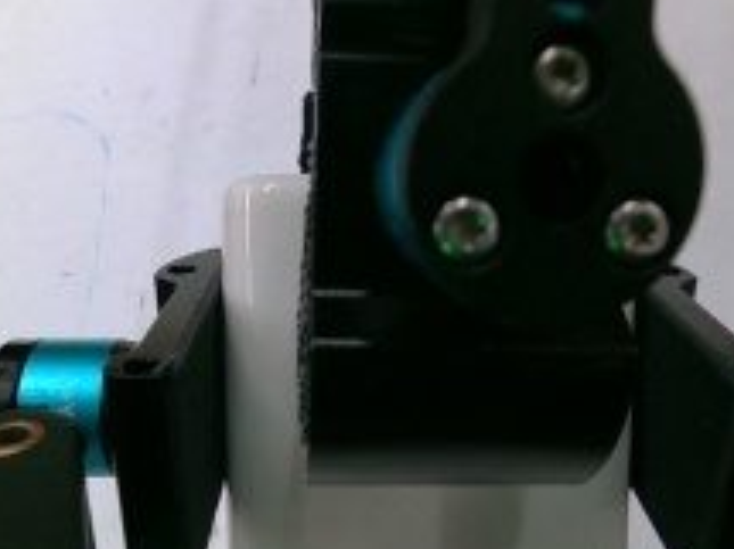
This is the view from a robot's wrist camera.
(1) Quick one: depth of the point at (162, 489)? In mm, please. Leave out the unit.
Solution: 70
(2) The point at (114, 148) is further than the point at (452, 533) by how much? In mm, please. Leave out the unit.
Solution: 230
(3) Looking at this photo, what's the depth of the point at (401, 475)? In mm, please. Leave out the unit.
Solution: 74
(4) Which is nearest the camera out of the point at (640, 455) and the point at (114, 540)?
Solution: point at (640, 455)
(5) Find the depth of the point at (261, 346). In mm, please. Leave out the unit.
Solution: 84
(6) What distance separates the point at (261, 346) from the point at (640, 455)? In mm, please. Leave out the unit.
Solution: 47
